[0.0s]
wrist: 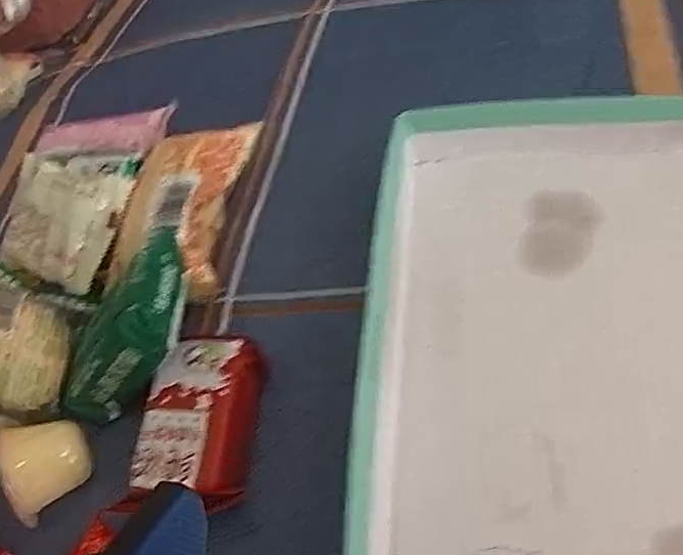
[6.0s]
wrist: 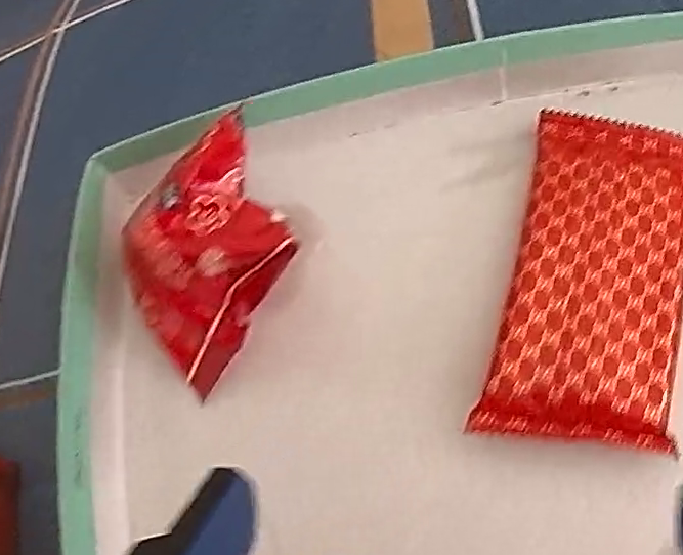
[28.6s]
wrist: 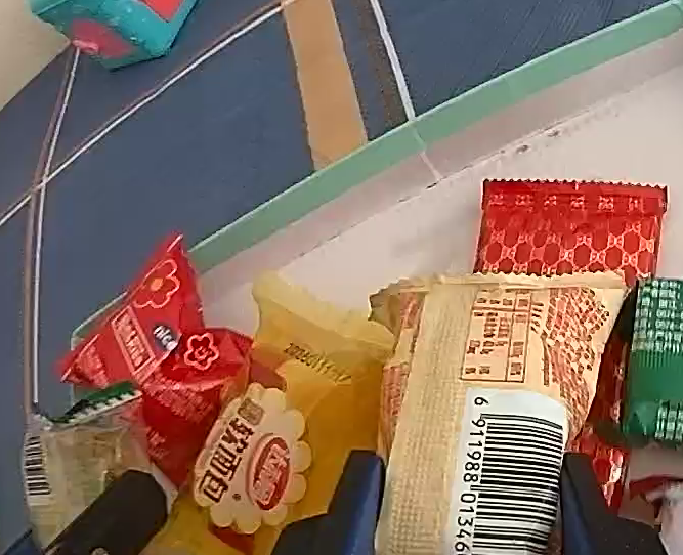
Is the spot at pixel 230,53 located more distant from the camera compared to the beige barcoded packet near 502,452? Yes.
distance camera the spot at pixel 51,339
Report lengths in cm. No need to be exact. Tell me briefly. Roughly 31cm from the viewpoint.
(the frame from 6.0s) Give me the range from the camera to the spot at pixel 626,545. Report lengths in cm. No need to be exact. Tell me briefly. About 15cm.
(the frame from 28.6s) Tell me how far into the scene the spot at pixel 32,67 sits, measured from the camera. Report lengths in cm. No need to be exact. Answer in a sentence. I'd say 48cm.
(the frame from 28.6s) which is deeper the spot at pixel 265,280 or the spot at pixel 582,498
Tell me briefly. Looks like the spot at pixel 265,280.
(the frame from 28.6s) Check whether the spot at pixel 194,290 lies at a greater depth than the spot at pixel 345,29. No.
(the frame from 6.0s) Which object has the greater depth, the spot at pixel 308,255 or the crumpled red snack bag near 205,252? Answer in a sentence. The spot at pixel 308,255 is further.
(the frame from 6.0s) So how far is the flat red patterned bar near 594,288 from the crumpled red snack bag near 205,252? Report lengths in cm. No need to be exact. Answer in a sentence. The distance is about 12cm.
